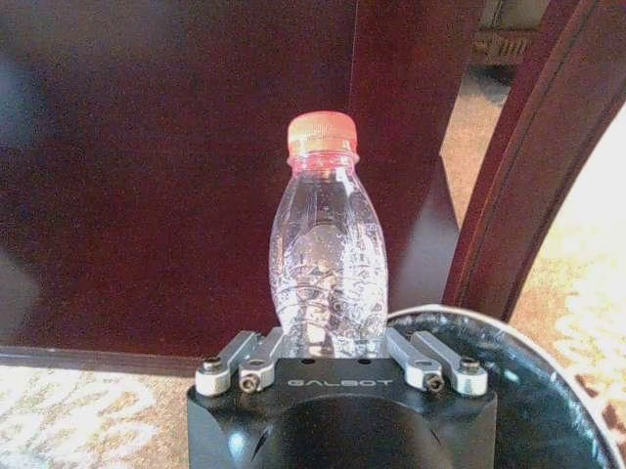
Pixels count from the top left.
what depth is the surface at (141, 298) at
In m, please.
0.585

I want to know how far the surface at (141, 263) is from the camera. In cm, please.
62.7

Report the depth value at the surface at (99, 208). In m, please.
0.709

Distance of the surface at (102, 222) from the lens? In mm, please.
687

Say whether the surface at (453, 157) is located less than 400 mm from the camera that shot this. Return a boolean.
false

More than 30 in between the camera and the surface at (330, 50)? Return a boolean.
false

